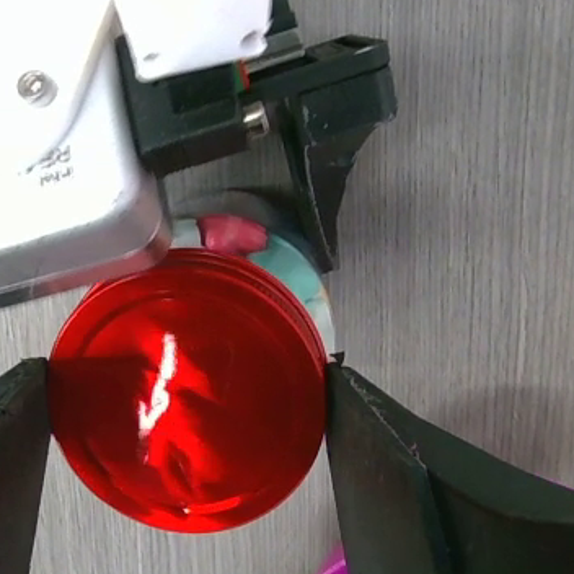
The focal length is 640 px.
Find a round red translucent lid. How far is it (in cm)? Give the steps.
Position in the image: (188, 362)
Edge pixels: (182, 530), (189, 250)
Apparent size = √((189 - 182)² + (530 - 250)²) = 280 px
Real size ≈ 6.2 cm
Depth = focal length × real size / apparent size = 640 × 6.2 / 280 = 14.2 cm
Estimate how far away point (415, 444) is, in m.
0.096
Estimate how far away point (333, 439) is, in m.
0.139
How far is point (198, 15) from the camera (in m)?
0.079
